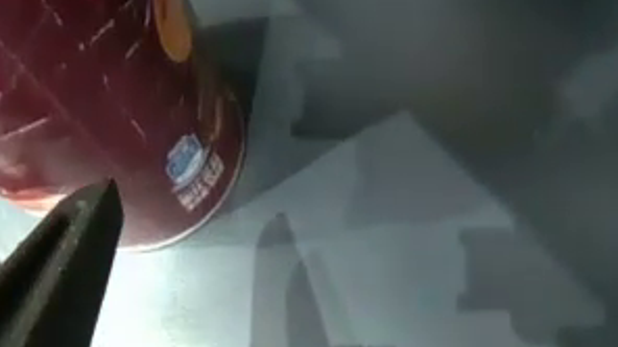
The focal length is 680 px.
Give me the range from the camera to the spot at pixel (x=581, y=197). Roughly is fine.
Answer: 0.21 m
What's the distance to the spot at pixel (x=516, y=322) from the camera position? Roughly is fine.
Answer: 0.20 m
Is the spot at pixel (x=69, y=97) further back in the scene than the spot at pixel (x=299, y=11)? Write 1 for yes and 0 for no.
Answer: 0
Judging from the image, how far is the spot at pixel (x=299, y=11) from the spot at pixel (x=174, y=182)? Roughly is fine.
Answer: 0.09 m
